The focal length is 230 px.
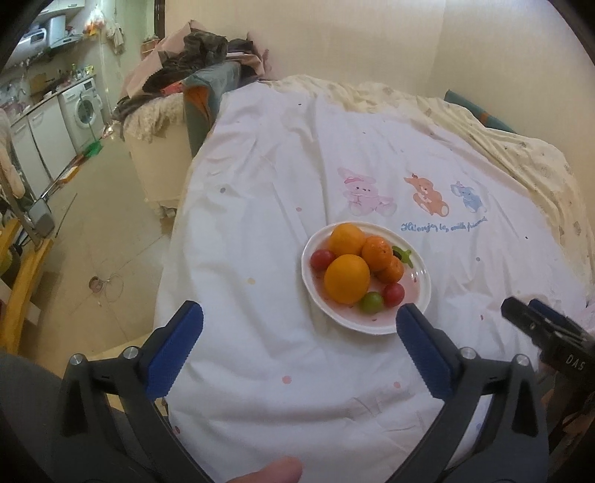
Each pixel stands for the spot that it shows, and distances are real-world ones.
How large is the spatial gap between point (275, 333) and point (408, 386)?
0.574 ft

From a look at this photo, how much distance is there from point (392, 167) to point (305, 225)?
12.77 inches

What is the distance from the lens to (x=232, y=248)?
303mm

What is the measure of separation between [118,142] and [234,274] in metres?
2.356

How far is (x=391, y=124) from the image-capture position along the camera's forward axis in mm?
763

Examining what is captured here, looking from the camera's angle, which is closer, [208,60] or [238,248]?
[238,248]

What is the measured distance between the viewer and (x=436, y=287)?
31.1cm

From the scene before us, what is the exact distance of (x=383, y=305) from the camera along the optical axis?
0.283 m

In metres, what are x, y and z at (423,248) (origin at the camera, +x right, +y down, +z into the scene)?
(0.221, 0.017, 0.364)

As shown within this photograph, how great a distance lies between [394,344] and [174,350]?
0.266 m

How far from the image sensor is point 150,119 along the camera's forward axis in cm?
57.0

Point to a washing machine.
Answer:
[84,108]

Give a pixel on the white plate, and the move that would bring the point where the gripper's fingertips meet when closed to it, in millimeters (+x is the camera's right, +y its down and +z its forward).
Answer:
[372, 327], offset (91, 74, 126)

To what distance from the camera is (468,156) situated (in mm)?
678

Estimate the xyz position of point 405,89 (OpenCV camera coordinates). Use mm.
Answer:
(882, -1228, 1443)

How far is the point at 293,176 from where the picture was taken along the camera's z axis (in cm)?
45.1

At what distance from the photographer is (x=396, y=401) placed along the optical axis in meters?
0.194

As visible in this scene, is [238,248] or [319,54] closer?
[238,248]

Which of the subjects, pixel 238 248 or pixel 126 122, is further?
pixel 126 122
